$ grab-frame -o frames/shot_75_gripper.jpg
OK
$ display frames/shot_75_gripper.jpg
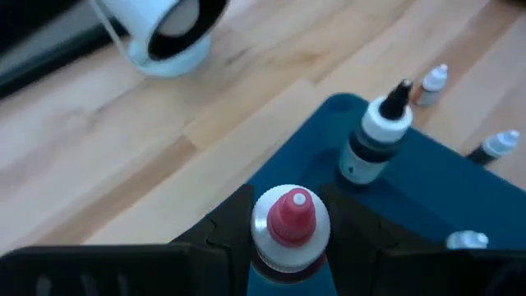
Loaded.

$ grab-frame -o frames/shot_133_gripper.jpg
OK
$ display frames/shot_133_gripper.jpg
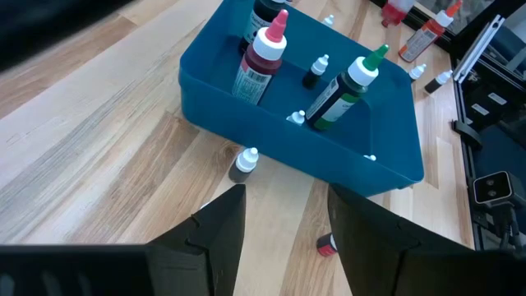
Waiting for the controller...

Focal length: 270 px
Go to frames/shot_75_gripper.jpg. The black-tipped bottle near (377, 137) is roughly 28 mm across.
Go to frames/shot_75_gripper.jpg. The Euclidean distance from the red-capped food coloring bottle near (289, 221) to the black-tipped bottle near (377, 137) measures 116 mm.
